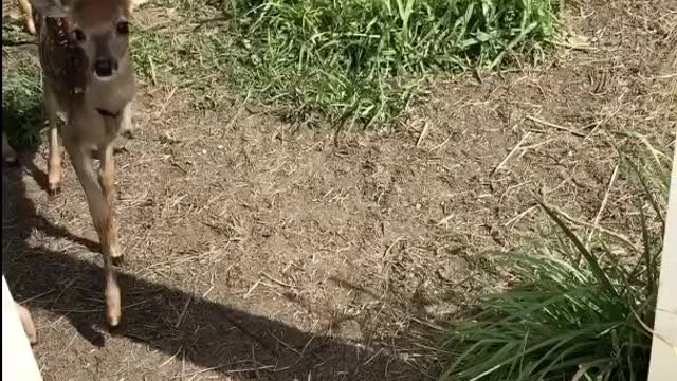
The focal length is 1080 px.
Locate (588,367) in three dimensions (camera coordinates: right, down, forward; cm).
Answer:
(78, 55, 336)

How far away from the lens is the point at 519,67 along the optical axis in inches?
206

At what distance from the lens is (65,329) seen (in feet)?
13.8

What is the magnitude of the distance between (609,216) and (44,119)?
2602 millimetres

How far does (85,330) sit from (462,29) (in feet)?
7.48

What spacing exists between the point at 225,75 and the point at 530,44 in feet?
4.92

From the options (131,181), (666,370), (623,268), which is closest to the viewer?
(666,370)

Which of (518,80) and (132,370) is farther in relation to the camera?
(518,80)

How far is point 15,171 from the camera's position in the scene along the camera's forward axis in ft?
15.9

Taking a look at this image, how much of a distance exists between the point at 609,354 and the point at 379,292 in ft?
3.47

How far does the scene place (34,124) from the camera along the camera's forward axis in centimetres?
504

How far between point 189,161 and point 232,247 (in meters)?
0.61

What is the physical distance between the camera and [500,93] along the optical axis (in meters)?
5.12

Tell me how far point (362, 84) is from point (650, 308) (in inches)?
82.8

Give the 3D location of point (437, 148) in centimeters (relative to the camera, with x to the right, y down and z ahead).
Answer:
(45, -19, 488)

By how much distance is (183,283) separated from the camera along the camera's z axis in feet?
14.3

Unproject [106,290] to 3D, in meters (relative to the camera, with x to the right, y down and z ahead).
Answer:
(-0.89, 0.39, 4.15)

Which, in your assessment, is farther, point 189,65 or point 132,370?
point 189,65

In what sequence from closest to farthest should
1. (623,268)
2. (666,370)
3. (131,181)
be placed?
(666,370) < (623,268) < (131,181)

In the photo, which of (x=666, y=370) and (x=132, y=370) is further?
(x=132, y=370)

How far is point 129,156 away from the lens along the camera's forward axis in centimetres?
496

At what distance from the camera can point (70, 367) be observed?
13.3 ft

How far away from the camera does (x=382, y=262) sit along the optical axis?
437 cm
